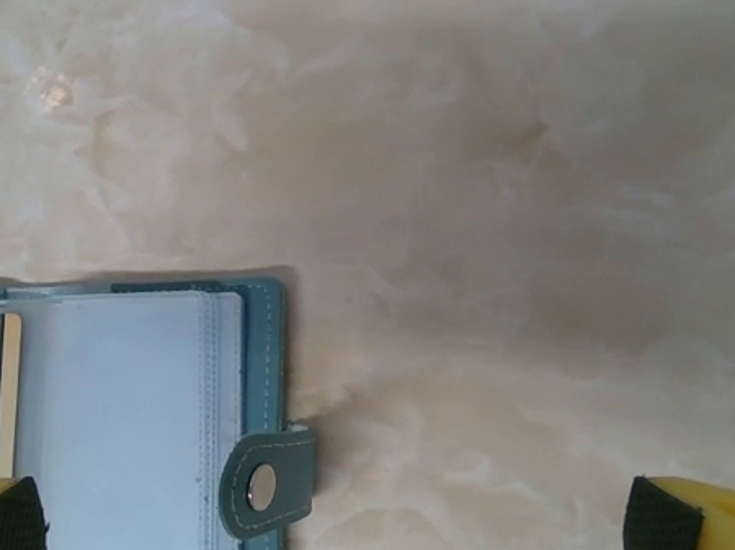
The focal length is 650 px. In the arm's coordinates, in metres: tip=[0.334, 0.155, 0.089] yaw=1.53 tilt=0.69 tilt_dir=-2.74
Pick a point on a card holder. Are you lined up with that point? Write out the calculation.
Card holder: at (90, 447)
Spot straight below the gripper: (434, 448)
Offset right in the image ≈ -0.099 m
Offset up in the image ≈ -0.002 m
Image right, in the arm's axes = (cos(yaw), sin(yaw)) = (cos(1.53), sin(1.53)) = (0.041, 0.999)
Image up, in the arm's axes = (-sin(yaw), cos(yaw)) = (-0.999, 0.041)
Move = offset right × image right + offset up × image up = -0.099 × (0.041, 0.999) + (-0.002) × (-0.999, 0.041) = (-0.002, -0.099) m
New position = tip + move = (0.334, 0.155) + (-0.002, -0.099) = (0.332, 0.056) m
Distance to move = √((-0.002)² + (-0.099)²) = 0.099 m
Lined up (within 0.02 m)? 0.099 ≥ 0.02, so no
